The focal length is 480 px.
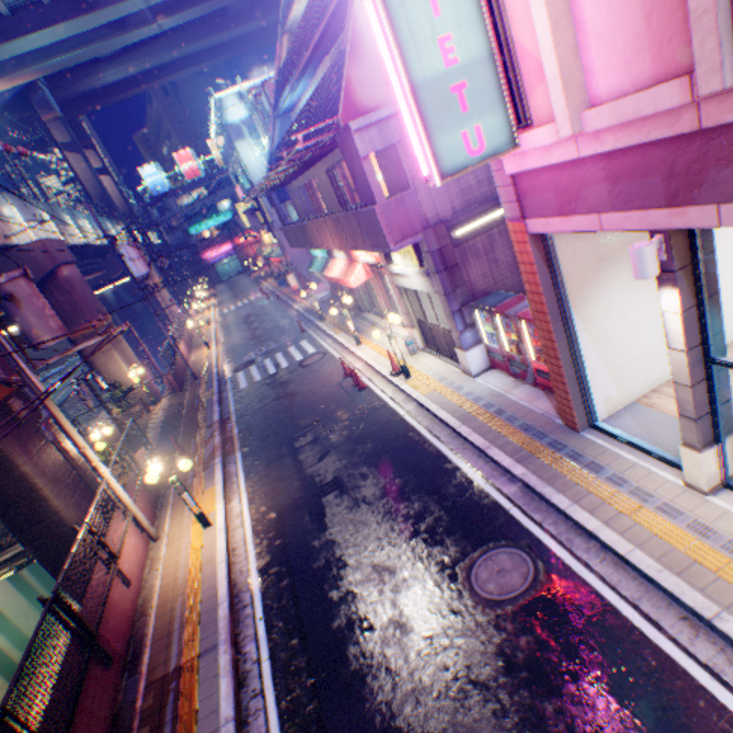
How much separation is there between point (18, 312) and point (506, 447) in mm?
10824

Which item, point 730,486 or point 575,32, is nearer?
point 575,32

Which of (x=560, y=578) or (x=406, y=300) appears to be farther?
(x=406, y=300)

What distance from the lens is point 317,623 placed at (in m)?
8.37

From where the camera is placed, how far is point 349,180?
1965cm

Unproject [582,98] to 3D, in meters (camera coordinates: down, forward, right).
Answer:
(-3.23, 5.96, 2.64)

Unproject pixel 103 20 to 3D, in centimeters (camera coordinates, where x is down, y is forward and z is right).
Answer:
(-2558, 3904, -1943)

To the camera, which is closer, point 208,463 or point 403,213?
point 403,213

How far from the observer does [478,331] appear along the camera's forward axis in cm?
1366

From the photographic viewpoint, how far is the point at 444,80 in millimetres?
6515

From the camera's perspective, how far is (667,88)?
15.8 feet

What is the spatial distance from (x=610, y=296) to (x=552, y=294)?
4.41 ft

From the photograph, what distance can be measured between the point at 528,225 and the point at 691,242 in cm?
284

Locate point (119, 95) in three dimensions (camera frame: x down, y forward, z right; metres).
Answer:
(-30.75, 59.38, -28.03)

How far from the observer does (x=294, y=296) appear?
4058 centimetres

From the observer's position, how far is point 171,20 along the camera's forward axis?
43611mm

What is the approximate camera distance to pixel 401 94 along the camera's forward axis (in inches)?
258

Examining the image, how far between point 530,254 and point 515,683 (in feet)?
22.0

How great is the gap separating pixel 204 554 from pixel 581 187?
10913 millimetres

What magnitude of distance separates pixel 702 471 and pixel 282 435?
41.0ft

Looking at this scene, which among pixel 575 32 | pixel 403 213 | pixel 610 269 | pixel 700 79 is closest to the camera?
pixel 700 79

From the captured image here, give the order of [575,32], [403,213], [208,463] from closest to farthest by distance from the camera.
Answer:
[575,32]
[403,213]
[208,463]

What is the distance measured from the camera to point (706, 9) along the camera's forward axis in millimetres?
4078
